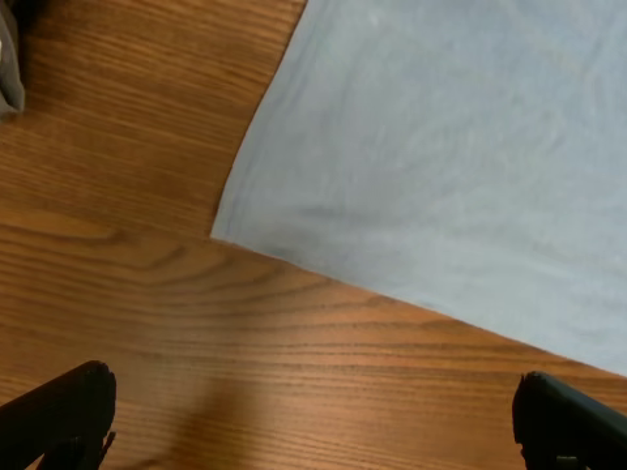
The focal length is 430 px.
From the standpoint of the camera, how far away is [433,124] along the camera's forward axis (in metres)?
0.248

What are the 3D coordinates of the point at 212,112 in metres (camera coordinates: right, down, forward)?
(-0.058, -0.070, 0.243)

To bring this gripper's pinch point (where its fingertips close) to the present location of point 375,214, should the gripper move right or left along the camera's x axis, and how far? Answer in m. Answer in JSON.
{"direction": "right", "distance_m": 0.038}

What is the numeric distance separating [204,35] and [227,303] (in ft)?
0.521

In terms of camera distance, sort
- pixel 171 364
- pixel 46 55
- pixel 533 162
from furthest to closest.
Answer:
1. pixel 171 364
2. pixel 533 162
3. pixel 46 55

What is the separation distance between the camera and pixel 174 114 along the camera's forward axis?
242mm

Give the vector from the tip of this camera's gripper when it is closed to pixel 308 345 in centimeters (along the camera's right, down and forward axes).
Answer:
(-0.3, 4.0, 18.9)

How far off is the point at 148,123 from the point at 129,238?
0.231 feet

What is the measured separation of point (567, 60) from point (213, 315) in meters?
0.263

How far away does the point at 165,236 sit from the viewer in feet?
0.856

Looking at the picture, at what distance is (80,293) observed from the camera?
0.879ft

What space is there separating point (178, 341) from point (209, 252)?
0.066 metres

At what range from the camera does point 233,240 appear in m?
0.263

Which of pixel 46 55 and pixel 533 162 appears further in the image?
pixel 533 162

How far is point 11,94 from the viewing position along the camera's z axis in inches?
7.19

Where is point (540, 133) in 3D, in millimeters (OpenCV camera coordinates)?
(136, -61, 252)

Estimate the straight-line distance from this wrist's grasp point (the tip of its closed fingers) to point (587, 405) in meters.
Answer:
0.053

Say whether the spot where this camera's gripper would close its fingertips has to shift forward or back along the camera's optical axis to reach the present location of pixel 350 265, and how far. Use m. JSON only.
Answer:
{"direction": "forward", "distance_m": 0.175}

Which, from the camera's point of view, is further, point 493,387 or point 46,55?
point 493,387

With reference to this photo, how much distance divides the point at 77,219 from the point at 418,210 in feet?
0.679

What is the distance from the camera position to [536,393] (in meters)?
0.086

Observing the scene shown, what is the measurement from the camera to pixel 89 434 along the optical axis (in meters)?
0.086

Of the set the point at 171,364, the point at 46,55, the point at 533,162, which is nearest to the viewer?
the point at 46,55

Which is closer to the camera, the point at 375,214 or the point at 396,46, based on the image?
the point at 396,46

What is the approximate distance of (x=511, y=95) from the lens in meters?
0.246

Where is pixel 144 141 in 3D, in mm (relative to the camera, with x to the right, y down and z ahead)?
(-98, -54, 245)

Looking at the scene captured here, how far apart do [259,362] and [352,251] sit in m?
0.099
